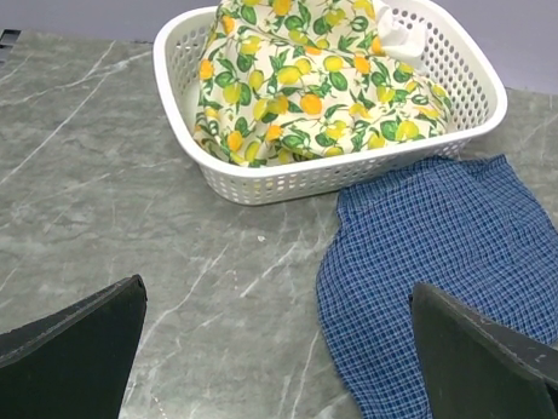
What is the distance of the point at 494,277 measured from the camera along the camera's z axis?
0.438 metres

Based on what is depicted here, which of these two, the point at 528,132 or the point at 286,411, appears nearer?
the point at 286,411

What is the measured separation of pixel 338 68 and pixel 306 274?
8.42 inches

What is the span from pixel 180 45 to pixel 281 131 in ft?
0.500

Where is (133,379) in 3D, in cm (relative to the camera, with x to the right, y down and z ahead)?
(-12.2, 14.3, 39.4)

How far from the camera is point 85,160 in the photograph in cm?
51.4

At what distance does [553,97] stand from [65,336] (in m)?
0.716

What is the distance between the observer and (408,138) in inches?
18.51

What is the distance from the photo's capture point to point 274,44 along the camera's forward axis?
49.5 centimetres

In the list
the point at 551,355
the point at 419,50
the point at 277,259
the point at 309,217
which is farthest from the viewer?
the point at 419,50

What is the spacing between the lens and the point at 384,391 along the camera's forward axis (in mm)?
383

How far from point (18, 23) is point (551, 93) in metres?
0.709

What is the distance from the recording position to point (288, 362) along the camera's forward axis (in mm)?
413

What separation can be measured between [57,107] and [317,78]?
0.983 ft

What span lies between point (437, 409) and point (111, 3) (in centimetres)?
61.1

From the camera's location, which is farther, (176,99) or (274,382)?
(176,99)

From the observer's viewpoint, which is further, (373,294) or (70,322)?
(373,294)

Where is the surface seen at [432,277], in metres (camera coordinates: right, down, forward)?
(0.138, 0.062, 0.418)

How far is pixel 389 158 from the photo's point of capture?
468mm

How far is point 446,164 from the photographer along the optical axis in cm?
48.5

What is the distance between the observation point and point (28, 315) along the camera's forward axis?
41.7 centimetres

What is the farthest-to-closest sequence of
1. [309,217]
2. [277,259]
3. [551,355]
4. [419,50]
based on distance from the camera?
[419,50] → [309,217] → [277,259] → [551,355]

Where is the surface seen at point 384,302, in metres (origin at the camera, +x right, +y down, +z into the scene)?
(0.091, 0.080, 0.403)
